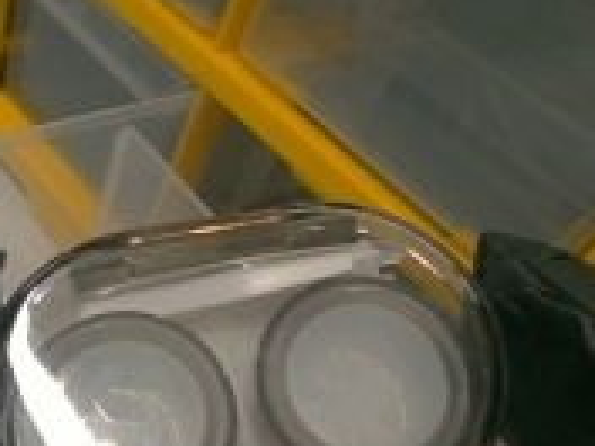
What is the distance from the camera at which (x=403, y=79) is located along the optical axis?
0.199 metres

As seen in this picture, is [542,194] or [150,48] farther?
[150,48]

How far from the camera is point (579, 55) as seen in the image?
0.560ft

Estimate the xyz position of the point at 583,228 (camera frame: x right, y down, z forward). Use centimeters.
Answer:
(6.4, 0.1, 18.2)

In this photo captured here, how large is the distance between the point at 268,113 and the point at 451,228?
2.48 inches

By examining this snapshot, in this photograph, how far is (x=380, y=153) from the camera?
21.1 cm

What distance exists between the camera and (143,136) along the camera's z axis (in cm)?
23.4

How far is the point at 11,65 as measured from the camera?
32.0 centimetres

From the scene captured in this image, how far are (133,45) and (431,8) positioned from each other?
0.109 m

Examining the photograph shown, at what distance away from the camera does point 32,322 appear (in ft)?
0.245

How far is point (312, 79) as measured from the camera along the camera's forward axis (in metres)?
0.218

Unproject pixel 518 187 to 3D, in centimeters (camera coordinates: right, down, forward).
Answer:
(5.2, -0.9, 18.9)

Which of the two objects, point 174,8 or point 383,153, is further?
point 174,8

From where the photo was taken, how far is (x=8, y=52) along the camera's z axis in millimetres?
318

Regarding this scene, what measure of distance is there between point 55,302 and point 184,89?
0.174 metres

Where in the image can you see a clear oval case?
[238, 386]

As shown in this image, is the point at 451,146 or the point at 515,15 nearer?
the point at 515,15

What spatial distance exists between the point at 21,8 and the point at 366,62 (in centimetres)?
17.4
